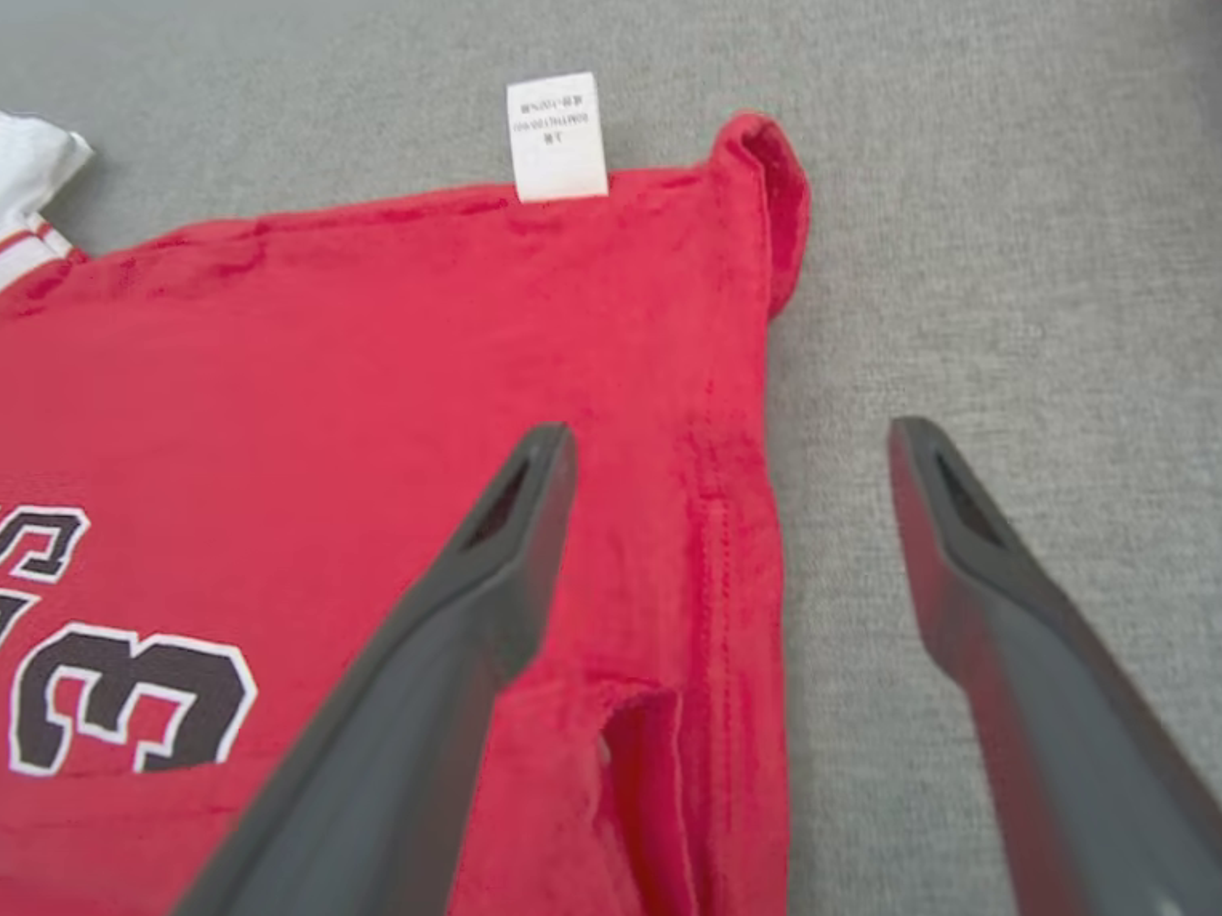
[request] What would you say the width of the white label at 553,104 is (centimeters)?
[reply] 2.6 centimeters
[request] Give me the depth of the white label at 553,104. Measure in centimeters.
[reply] 22.5 centimeters
